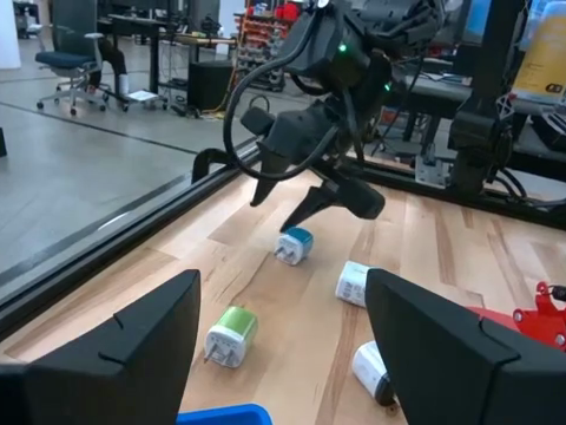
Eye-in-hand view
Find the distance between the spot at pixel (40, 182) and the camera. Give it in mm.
2260 millimetres
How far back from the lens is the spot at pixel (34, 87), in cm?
412.6 centimetres
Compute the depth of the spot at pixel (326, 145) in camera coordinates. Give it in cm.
37.0 centimetres
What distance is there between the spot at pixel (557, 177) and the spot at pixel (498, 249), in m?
0.445 metres
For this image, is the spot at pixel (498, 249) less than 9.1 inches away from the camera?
No
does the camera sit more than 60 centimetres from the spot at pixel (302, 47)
No
